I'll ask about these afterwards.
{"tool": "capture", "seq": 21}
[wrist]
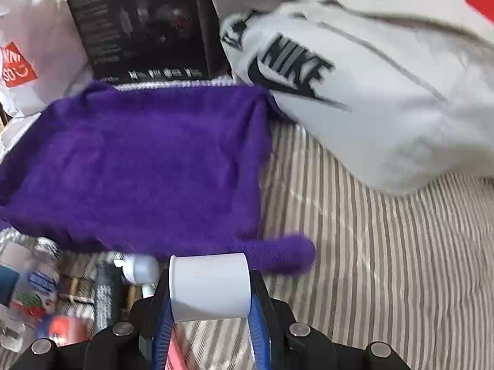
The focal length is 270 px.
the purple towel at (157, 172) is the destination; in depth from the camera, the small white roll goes farther
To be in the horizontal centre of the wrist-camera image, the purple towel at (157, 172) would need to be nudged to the right.
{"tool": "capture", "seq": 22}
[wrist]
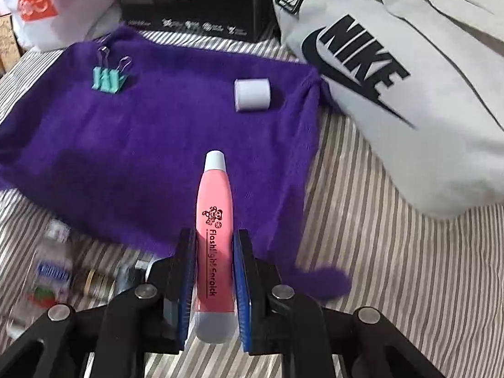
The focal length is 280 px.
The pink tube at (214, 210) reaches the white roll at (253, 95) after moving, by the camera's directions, 1.4 inches to the right, 3.4 inches up and 5.4 inches forward.
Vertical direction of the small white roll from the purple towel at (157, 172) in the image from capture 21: down
